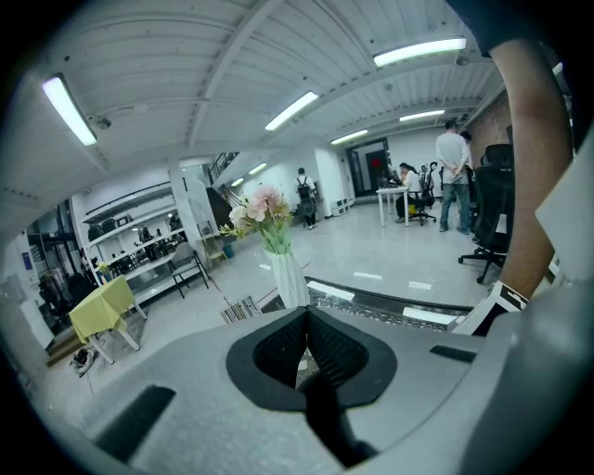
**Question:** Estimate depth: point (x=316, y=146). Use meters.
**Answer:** About 3.945 meters.

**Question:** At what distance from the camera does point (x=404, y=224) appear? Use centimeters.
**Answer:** About 250.8 centimeters.

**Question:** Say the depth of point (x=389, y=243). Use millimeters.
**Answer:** About 1992 millimeters.

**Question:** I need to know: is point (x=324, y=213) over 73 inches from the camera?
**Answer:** Yes.

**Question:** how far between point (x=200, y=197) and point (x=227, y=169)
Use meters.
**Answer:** About 1.447 meters.

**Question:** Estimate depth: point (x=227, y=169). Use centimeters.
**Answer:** About 465.2 centimeters.

